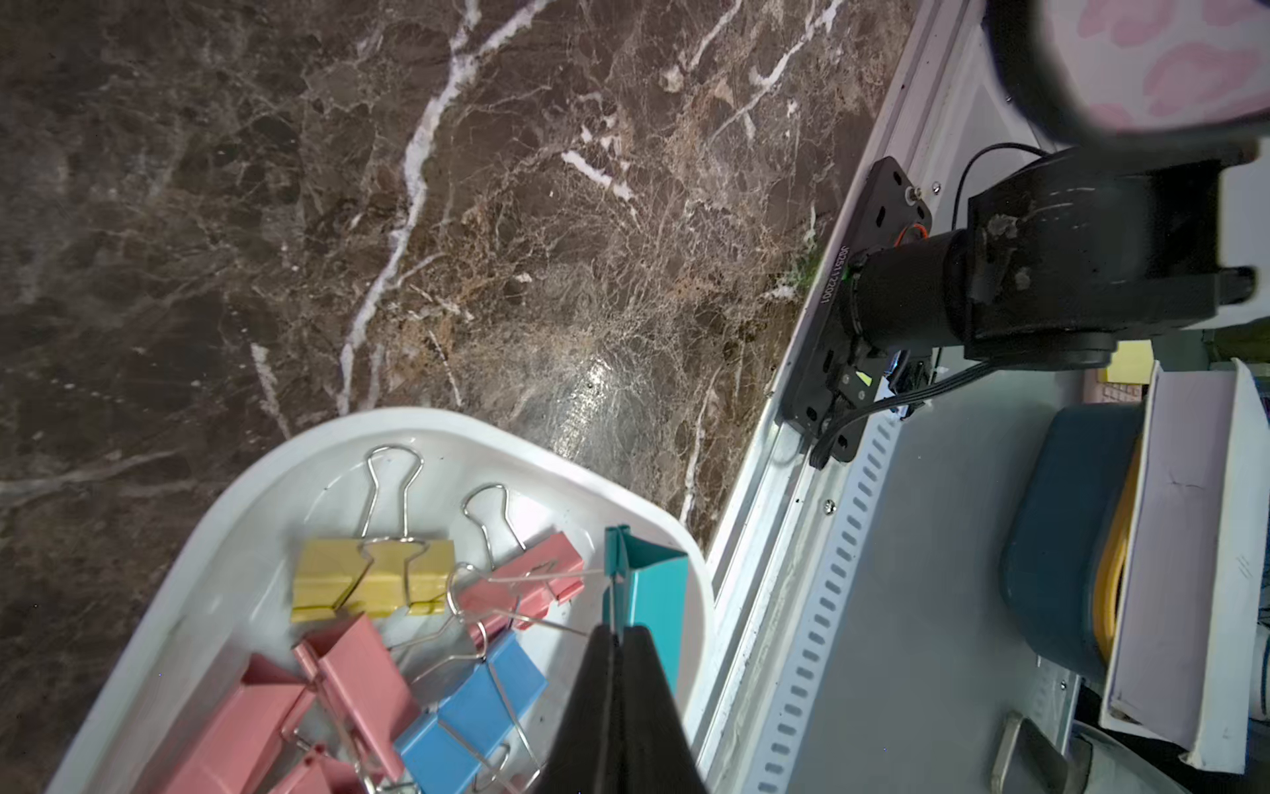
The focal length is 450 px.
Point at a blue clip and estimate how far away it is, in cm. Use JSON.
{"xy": [473, 718], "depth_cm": 16.2}
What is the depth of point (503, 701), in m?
0.167
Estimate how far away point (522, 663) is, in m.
0.176
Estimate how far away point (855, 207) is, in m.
0.300
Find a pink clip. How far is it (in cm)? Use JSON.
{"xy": [341, 654], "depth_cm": 14.5}
